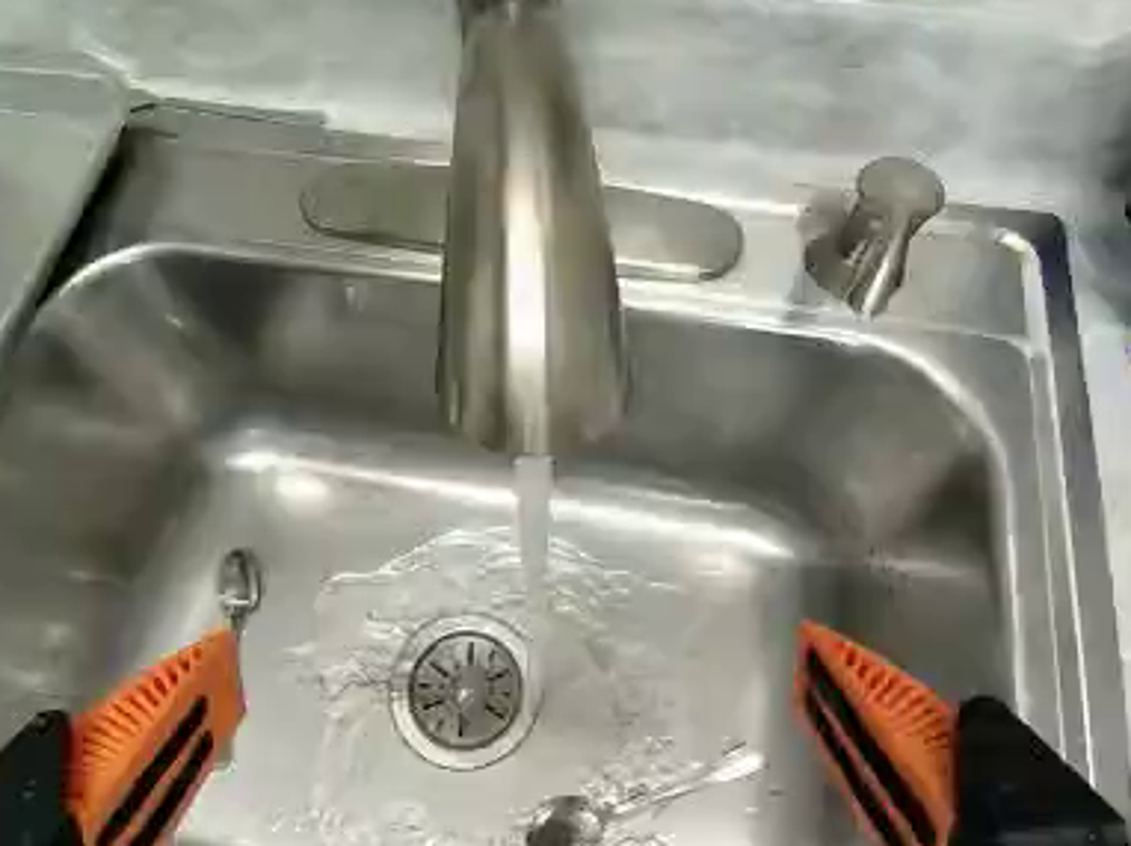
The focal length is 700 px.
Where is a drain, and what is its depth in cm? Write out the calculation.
Pixel: (463, 687)
Endpoints: (443, 619), (480, 765)
Apparent size = sqrt((480 - 443)^2 + (765 - 619)^2) = 151 px
Actual size: about 10.7 cm
Depth = focal length * actual size / apparent size = 700 * 10.7 / 151 = 49.6 cm
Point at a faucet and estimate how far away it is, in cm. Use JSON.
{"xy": [528, 273], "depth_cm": 16.7}
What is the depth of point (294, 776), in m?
0.504
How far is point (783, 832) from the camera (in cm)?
45.8
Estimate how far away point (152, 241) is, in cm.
41.5
